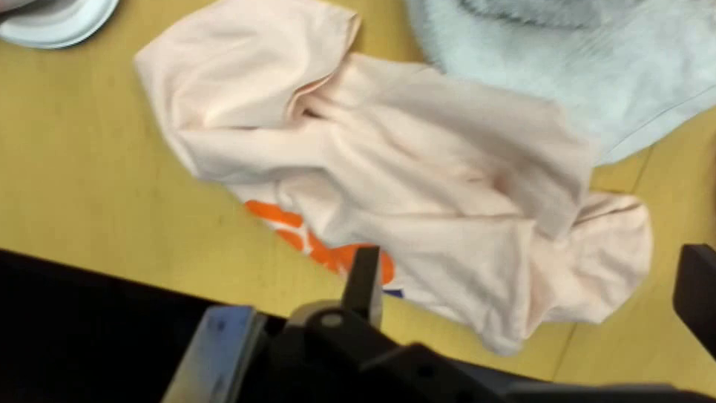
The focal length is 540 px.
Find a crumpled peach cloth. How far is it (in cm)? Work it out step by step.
Pixel: (375, 150)
Edges: (153, 40), (637, 285)
Apparent span = √((637 − 153)² + (285 − 40)²) = 542 px
Actual span ≈ 36.1 cm
Depth = focal length × actual span ÷ apparent span = 540 × 36.1 ÷ 542 = 36.0 cm
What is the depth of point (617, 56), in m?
0.32
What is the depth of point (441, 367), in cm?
9.2
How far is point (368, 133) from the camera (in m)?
0.36
